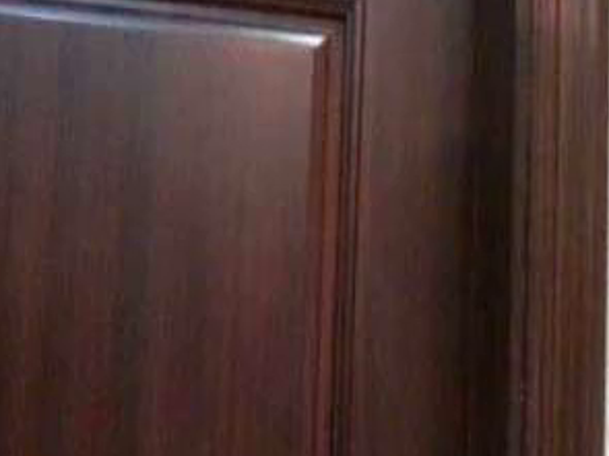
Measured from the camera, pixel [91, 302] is 60.6 centimeters away.
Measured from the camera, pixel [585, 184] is 53.7 centimeters away.
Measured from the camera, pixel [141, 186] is 62.1 centimeters away.
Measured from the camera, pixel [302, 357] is 61.8 centimeters away.
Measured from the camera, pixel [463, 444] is 60.9 centimeters away.
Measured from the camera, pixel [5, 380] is 59.2 centimeters away.
